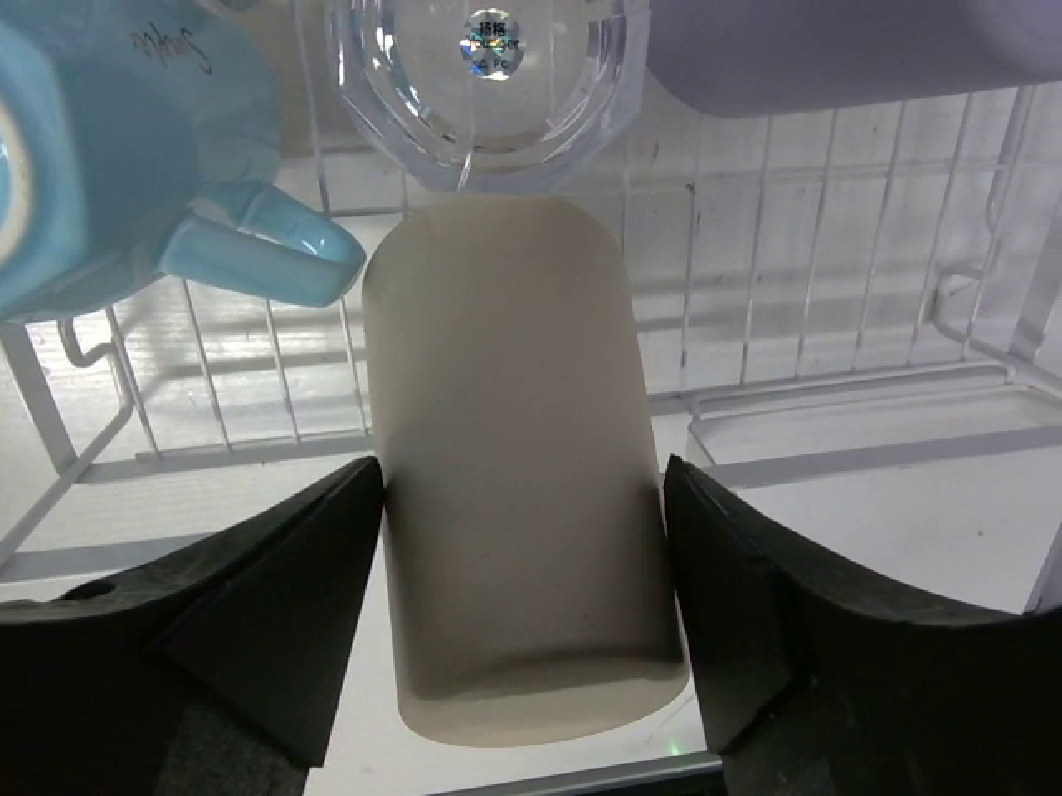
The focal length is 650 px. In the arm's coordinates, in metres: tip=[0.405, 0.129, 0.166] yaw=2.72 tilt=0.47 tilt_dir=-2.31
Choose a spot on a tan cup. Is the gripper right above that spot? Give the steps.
Tan cup: at (536, 622)
Spot straight below the gripper: (520, 475)
Offset right in the image ≈ -0.002 m
Offset up in the image ≈ -0.005 m
Image right, in the arm's axes = (cos(yaw), sin(yaw)) = (cos(2.72), sin(2.72)) = (-0.912, 0.409)
Image up, in the arm's axes = (-sin(yaw), cos(yaw)) = (-0.409, -0.912)
Move = offset right · image right + offset up · image up = -0.002 · (-0.912, 0.409) + (-0.005) · (-0.409, -0.912) = (0.004, 0.004) m
Goal = tip + move = (0.405, 0.129) + (0.004, 0.004) = (0.409, 0.133) m
Length of the move = √(0.004² + 0.004²) = 0.006 m
Lined up (within 0.02 m)? 0.006 < 0.02, so yes
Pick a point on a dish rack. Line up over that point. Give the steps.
Dish rack: at (853, 264)
Spot straight below the gripper: (520, 475)
Offset right in the image ≈ 0.177 m
Offset up in the image ≈ 0.006 m
Image right, in the arm's axes = (cos(yaw), sin(yaw)) = (cos(2.72), sin(2.72)) = (-0.912, 0.409)
Image up, in the arm's axes = (-sin(yaw), cos(yaw)) = (-0.409, -0.912)
Move = offset right · image right + offset up · image up = 0.177 · (-0.912, 0.409) + 0.006 · (-0.409, -0.912) = (-0.164, 0.067) m
Goal = tip + move = (0.405, 0.129) + (-0.164, 0.067) = (0.241, 0.196) m
Length of the move = √((-0.164)² + 0.067²) = 0.177 m
Lined up before the move (within 0.02 m)? 0.177 ≥ 0.02, so no
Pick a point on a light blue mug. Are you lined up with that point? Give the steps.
Light blue mug: at (141, 106)
Spot straight below the gripper: (520, 475)
Offset right in the image ≈ -0.068 m
Offset up in the image ≈ 0.078 m
Image right, in the arm's axes = (cos(yaw), sin(yaw)) = (cos(2.72), sin(2.72)) = (-0.912, 0.409)
Image up, in the arm's axes = (-sin(yaw), cos(yaw)) = (-0.409, -0.912)
Move = offset right · image right + offset up · image up = -0.068 · (-0.912, 0.409) + 0.078 · (-0.409, -0.912) = (0.030, -0.099) m
Goal = tip + move = (0.405, 0.129) + (0.030, -0.099) = (0.435, 0.030) m
Length of the move = √(0.030² + (-0.099)²) = 0.103 m
Lined up (within 0.02 m)? 0.103 ≥ 0.02, so no
